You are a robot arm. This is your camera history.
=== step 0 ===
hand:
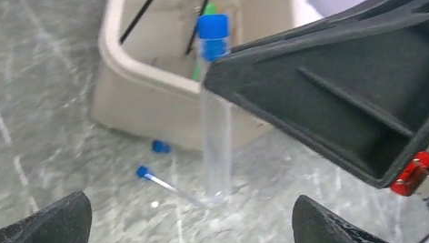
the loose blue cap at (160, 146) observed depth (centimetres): 46
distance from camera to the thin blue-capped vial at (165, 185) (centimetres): 45
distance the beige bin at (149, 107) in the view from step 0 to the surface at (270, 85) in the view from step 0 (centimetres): 24
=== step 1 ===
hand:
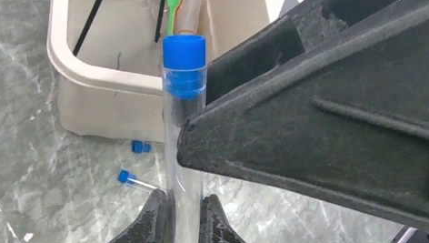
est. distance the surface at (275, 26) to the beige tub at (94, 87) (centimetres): 21
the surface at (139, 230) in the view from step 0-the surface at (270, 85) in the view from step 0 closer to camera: surface at (270, 85) in the view from step 0
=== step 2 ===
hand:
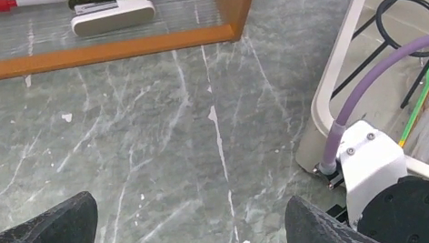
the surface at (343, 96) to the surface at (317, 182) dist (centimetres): 13
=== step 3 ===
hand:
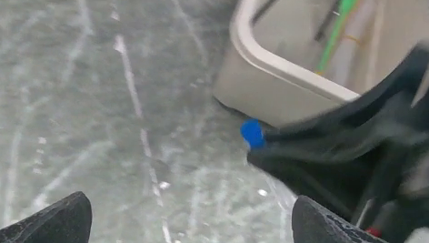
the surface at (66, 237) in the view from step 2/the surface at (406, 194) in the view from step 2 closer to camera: surface at (66, 237) in the view from step 2
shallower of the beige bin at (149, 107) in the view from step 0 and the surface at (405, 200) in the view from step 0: beige bin at (149, 107) in the view from step 0
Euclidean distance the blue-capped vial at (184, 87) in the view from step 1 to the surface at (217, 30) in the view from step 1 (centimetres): 42
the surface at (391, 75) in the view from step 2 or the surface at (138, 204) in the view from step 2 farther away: surface at (391, 75) in the view from step 2
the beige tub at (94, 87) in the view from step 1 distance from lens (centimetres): 31
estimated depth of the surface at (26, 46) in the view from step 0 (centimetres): 44
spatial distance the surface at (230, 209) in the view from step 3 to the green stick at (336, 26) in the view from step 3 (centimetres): 26
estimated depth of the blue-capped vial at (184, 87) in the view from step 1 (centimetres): 10
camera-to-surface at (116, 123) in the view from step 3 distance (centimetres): 41
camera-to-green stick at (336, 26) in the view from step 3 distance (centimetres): 50
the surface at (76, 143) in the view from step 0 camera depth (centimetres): 42
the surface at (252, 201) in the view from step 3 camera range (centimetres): 43
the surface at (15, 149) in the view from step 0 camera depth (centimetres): 38
